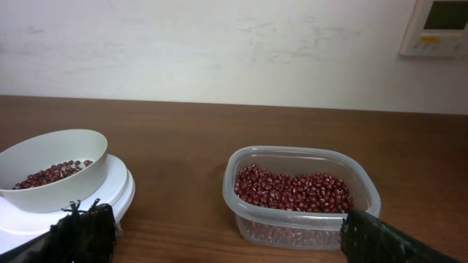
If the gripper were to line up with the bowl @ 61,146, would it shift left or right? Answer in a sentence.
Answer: That's left.
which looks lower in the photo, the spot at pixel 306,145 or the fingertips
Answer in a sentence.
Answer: The fingertips are lower in the photo.
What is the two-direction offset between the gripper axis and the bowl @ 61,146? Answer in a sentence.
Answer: Move the gripper 9.3 inches to the left and 3.3 inches down.
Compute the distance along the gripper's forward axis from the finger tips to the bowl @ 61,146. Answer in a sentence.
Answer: The bowl @ 61,146 is 8.4 inches ahead.
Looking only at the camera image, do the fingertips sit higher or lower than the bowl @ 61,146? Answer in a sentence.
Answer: The fingertips are lower in the camera image.
